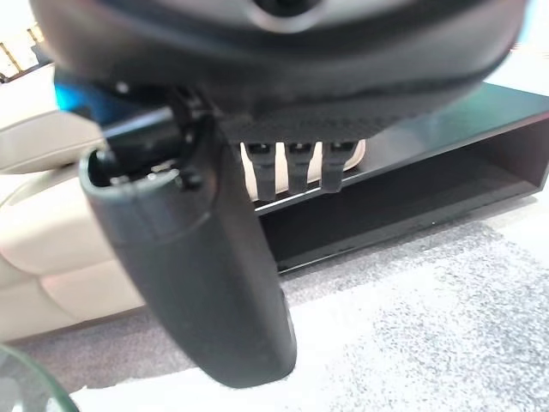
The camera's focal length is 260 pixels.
Depth reading at point (235, 160) in cm?
7.0
Quick one: depth of point (531, 206) in cm?
55.3
How far back from the lens is point (51, 245) in cm?
44.3
At what distance from the camera does point (498, 18) appear in cm?
4.6
Farther one, point (371, 383) or point (300, 354)?
point (300, 354)
For the log: distance between point (58, 148) and point (498, 18) in cm?
58.0
Work out how far point (58, 148) is from the camera's viewpoint. (Unit: cm)
44.9
